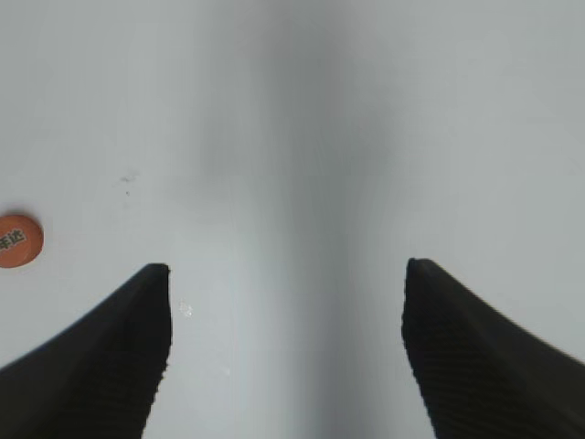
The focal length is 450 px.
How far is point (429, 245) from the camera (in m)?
0.275
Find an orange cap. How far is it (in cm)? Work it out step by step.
Pixel: (21, 233)
Endpoints: (21, 216), (21, 264)
Span in pixels = 264 − 216 = 48 px
Real span ≈ 2.7 cm
Distance from the camera = focal length × real span ÷ span in pixels = 450 × 2.7 ÷ 48 = 25.3 cm
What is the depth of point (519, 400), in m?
0.066
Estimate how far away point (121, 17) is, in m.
0.252
